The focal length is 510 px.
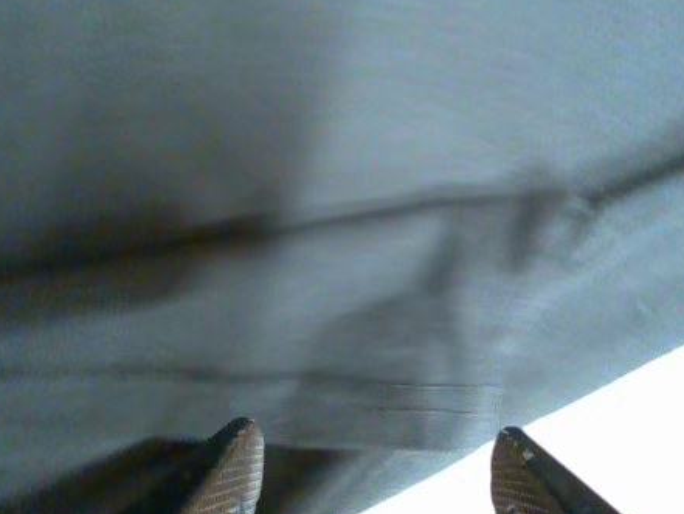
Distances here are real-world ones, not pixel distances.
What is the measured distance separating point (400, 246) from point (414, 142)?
30mm

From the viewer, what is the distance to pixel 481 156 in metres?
0.143

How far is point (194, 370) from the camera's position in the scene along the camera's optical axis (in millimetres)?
143

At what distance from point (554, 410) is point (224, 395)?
11.5 centimetres

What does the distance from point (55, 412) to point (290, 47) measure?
0.113 meters

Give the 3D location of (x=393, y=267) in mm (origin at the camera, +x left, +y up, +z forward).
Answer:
(-15, -3, 147)

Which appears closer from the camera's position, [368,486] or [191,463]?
[191,463]

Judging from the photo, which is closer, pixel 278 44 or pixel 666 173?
pixel 278 44

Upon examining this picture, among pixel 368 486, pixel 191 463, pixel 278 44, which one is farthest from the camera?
pixel 368 486

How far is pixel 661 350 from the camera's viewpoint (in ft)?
0.587

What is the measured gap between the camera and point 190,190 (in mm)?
130

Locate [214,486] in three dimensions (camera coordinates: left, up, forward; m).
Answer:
(0.018, -0.032, 0.071)

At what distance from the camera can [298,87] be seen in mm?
128

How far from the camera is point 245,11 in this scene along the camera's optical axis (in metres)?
0.122

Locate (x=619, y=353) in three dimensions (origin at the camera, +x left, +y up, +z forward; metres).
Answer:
(-0.101, -0.035, 0.174)

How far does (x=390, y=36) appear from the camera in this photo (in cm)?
13.0

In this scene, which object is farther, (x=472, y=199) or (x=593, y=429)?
(x=593, y=429)

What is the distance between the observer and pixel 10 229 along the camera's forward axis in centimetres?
12.4

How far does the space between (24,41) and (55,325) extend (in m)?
0.066

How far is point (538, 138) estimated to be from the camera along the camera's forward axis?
146mm

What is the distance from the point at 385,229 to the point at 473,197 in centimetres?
2.8

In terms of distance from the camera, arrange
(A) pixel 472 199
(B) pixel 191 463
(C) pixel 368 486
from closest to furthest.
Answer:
1. (B) pixel 191 463
2. (A) pixel 472 199
3. (C) pixel 368 486

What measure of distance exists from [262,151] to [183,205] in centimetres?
2.4
